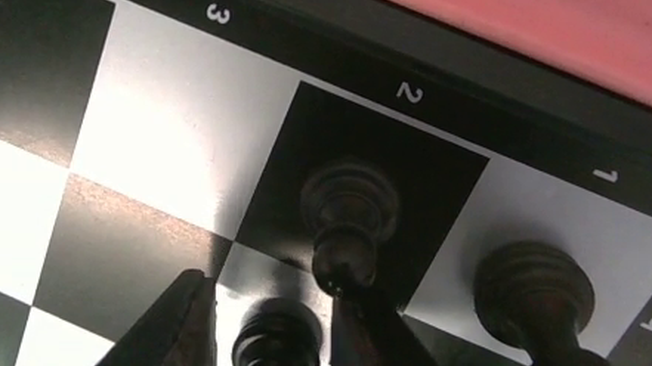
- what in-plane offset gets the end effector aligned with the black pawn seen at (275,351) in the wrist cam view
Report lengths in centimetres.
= left: 0.1; down: 0.9
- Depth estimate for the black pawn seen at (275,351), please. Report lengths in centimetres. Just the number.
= 9.7
